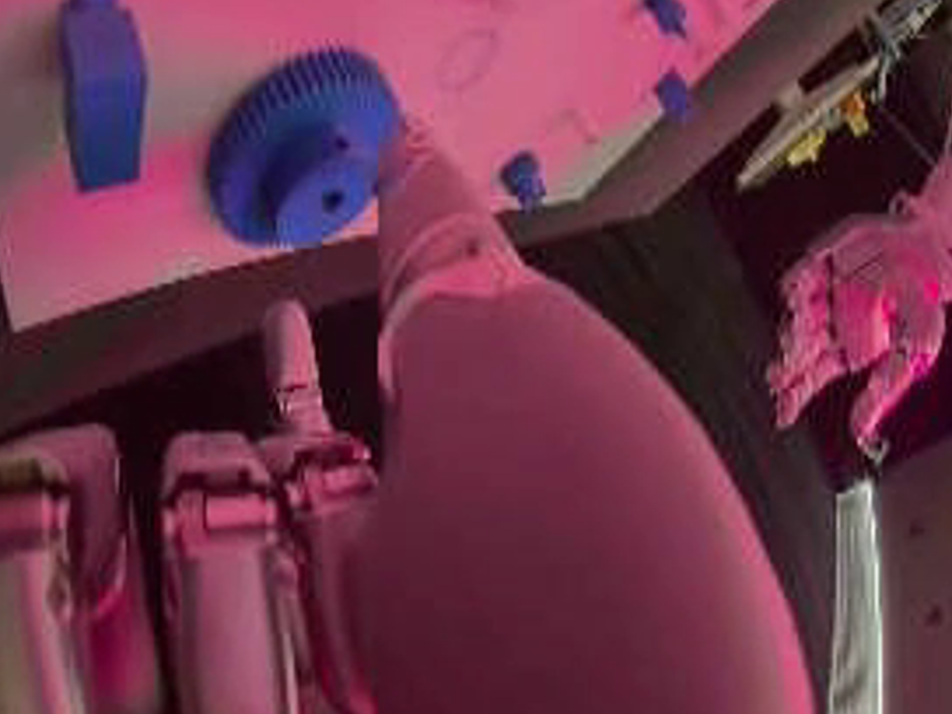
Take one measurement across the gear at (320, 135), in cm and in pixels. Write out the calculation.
Actual span ≈ 5.9 cm
Edges: (226, 230), (382, 74)
Apparent span = √((382 − 226)² + (230 − 74)²) = 221 px
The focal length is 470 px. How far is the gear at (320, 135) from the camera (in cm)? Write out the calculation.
Distance = focal length × actual span ÷ apparent span = 470 × 5.9 ÷ 221 = 12.5 cm
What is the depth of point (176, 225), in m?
0.14
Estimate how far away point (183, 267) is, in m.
0.15
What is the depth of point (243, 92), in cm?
10.9
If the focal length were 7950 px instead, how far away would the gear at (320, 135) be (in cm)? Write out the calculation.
Distance = focal length × actual span ÷ apparent span = 7950 × 5.9 ÷ 221 = 212.2 cm
